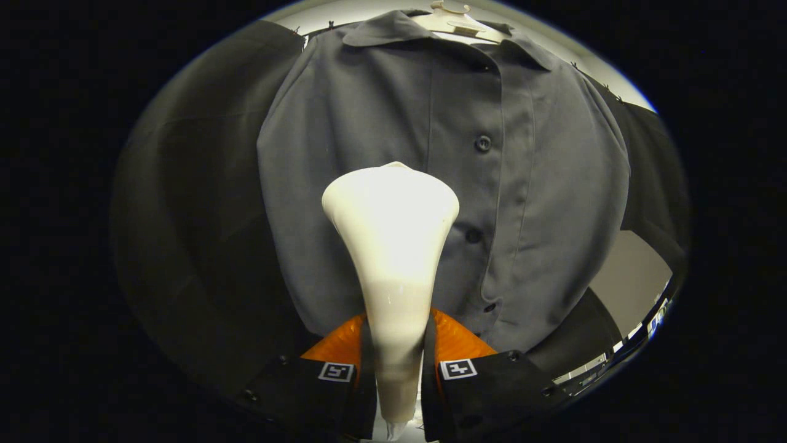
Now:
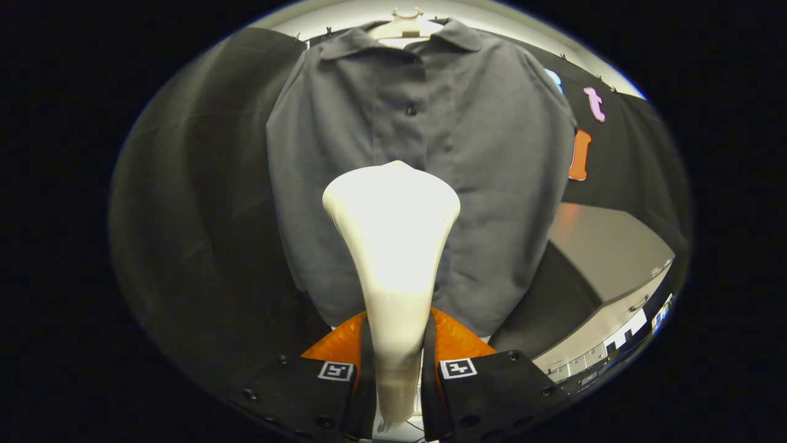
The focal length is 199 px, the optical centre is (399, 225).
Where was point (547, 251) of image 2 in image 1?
[580, 297]
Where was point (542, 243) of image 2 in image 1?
[578, 291]
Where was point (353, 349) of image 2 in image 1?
on the gripper
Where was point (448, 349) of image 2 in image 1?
on the gripper
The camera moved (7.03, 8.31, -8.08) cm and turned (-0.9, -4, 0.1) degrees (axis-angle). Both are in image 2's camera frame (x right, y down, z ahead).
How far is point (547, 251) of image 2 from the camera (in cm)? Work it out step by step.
Match in image 1: (580, 297)
Lens distortion: too large to triangulate
Depth by eye ≈ 25.2 cm
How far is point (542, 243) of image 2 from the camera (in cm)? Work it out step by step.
Match in image 1: (578, 291)
Lens distortion: too large to triangulate
Depth by eye ≈ 25.6 cm
